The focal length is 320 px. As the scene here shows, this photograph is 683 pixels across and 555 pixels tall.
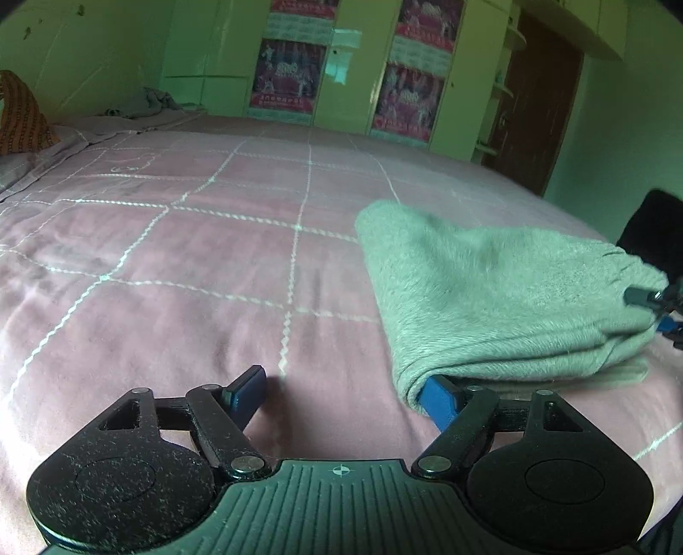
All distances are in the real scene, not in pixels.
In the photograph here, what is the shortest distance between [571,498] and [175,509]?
7.8cm

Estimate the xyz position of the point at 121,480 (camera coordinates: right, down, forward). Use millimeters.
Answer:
(-47, 38, 47)

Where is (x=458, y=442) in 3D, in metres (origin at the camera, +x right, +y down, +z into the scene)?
(0.028, 0.035, 0.070)

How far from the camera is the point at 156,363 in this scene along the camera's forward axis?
5.88 inches

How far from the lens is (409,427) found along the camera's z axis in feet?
0.507

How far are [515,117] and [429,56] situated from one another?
1.269 metres

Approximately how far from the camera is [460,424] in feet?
0.256

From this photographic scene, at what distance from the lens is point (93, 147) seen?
0.566 meters

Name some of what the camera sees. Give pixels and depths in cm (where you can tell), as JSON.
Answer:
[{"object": "grey-green pants", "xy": [490, 294]}, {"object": "pink bed", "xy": [213, 255], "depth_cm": 26.0}, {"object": "orange patterned pillow", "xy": [21, 115]}, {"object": "dark chair", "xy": [653, 230]}, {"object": "crumpled cloth", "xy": [144, 102], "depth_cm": 94.7}, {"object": "brown door", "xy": [542, 106], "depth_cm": 225.2}]

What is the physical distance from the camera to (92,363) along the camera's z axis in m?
0.135

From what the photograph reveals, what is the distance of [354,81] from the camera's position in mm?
1666

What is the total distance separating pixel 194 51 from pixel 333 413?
88.33 inches

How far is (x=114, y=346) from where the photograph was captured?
15.0cm

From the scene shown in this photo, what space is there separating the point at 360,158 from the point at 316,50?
1.378 metres

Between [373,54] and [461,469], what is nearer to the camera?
[461,469]

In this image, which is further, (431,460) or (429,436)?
(429,436)

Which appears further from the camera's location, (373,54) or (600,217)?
(600,217)

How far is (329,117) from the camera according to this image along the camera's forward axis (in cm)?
178.8
